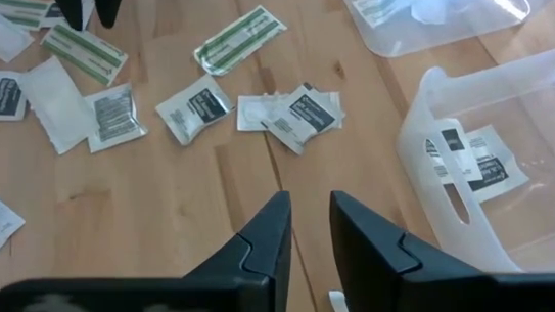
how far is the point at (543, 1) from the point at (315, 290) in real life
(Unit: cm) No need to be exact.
35 centimeters

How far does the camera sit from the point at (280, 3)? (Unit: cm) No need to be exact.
34 centimeters

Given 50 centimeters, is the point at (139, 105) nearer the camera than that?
yes

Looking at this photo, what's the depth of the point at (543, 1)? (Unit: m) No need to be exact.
0.31 meters

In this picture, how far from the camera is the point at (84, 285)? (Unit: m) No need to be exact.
0.03 meters

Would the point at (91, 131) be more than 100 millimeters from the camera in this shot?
yes

